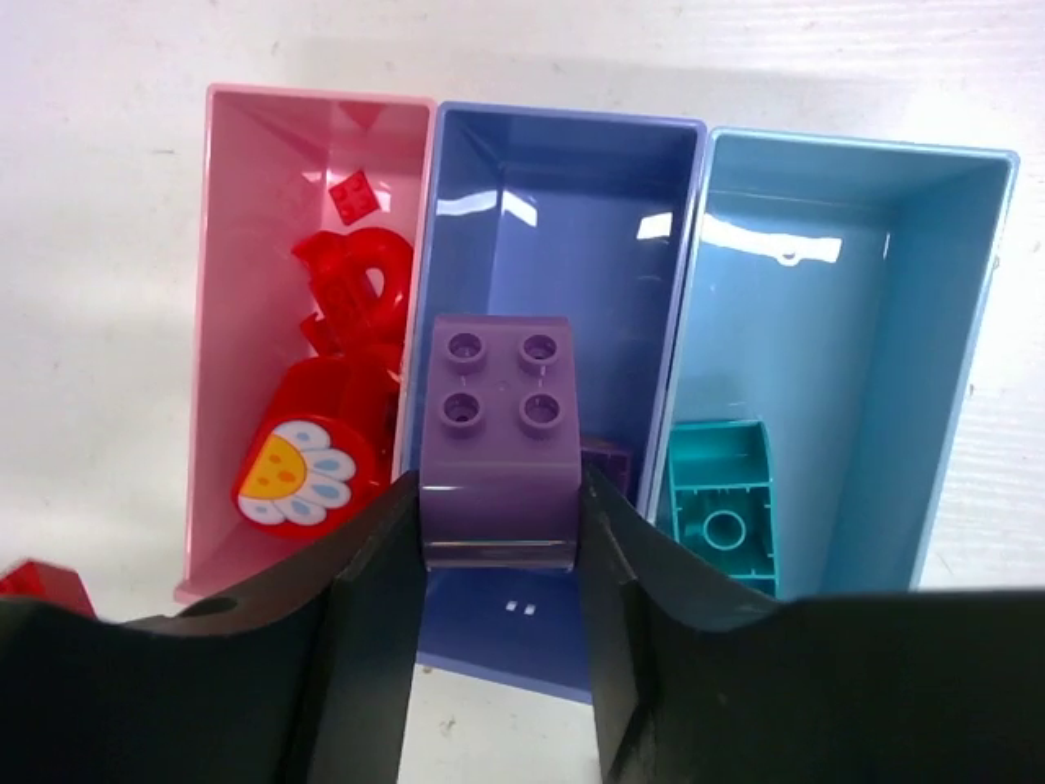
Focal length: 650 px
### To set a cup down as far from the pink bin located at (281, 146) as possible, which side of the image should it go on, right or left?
Right

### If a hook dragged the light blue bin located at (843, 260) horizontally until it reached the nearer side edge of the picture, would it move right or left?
Right

